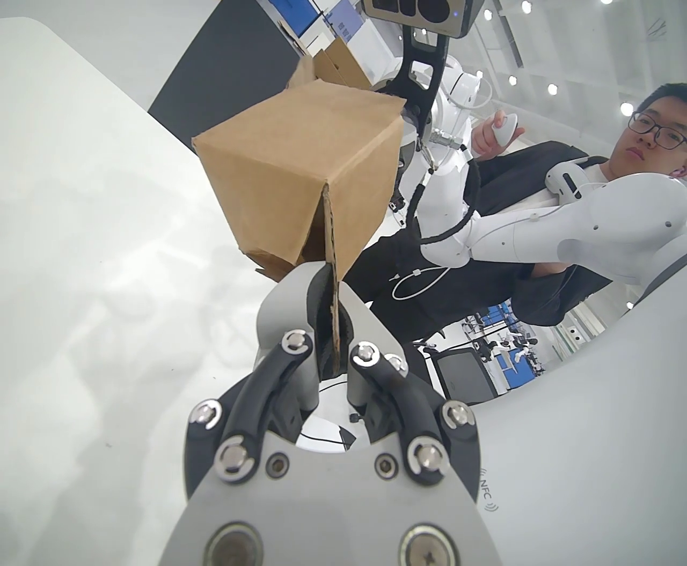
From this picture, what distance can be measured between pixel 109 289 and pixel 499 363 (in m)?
6.94

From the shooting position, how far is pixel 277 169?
0.358ft

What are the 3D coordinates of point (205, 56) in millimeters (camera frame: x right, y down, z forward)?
(-410, -727, 762)

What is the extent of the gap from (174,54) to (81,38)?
0.78 meters

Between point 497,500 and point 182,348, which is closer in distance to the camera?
point 497,500

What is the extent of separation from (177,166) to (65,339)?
1.148 ft

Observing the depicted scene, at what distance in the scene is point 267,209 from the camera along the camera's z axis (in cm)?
12.5

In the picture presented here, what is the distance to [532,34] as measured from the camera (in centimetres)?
410.7

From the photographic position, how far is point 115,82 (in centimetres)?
124.5

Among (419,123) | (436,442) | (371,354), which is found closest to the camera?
(436,442)

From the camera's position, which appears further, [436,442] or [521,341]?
[521,341]

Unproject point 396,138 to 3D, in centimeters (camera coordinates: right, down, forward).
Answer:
(3.6, -8.4, 14.4)

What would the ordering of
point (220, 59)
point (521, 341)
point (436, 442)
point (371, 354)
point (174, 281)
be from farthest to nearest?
point (521, 341) > point (220, 59) > point (174, 281) > point (371, 354) > point (436, 442)

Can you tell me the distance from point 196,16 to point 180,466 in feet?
12.65

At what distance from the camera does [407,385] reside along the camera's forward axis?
0.08 metres

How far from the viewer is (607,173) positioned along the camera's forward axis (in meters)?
0.58

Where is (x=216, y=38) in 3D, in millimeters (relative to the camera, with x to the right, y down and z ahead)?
(-365, -758, 733)

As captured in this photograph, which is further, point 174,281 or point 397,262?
point 397,262

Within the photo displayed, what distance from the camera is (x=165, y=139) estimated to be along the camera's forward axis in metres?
0.46

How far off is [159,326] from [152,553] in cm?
22.7

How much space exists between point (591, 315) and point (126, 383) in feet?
24.32

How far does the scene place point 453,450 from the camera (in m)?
0.06

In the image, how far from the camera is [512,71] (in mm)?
4945
